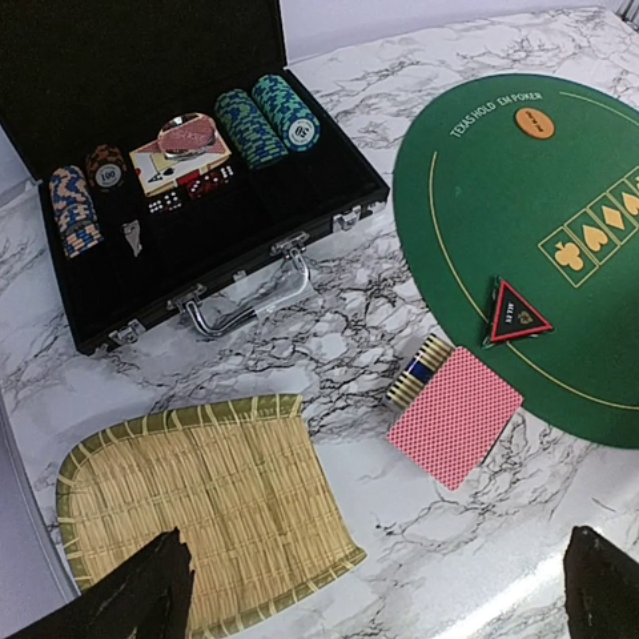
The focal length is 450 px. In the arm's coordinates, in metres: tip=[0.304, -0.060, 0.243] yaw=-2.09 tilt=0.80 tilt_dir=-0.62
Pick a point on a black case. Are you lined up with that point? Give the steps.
Black case: at (75, 76)
Going straight down, the gripper lands at: (346, 516)
Offset right in the image ~ -0.255 m
Offset up in the image ~ 0.338 m
Image right, in the arm's axes = (cos(yaw), sin(yaw)) = (cos(-2.09), sin(-2.09)) = (-0.496, -0.868)
Image up, in the arm's axes = (-sin(yaw), cos(yaw)) = (0.868, -0.496)
Move = offset right * image right + offset up * image up = -0.255 * (-0.496, -0.868) + 0.338 * (0.868, -0.496) = (0.420, 0.054) m
Goal = tip + move = (0.304, -0.060) + (0.420, 0.054) = (0.724, -0.006) m
Distance to move = sqrt(0.420**2 + 0.054**2) = 0.423 m
Lined up (within 0.02 m)? 0.423 >= 0.02, so no
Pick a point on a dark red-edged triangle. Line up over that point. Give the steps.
Dark red-edged triangle: at (518, 320)
Going straight down, the gripper lands at: (346, 516)
Offset right in the image ~ 0.145 m
Offset up in the image ~ 0.154 m
Image right, in the arm's axes = (cos(yaw), sin(yaw)) = (cos(-2.09), sin(-2.09)) = (-0.496, -0.868)
Image up, in the arm's axes = (-sin(yaw), cos(yaw)) = (0.868, -0.496)
Move = offset right * image right + offset up * image up = 0.145 * (-0.496, -0.868) + 0.154 * (0.868, -0.496) = (0.062, -0.202) m
Goal = tip + move = (0.304, -0.060) + (0.062, -0.202) = (0.366, -0.262) m
Distance to move = sqrt(0.062**2 + (-0.202)**2) = 0.211 m
Lined up to begin with (within 0.02 m)? 0.211 >= 0.02, so no
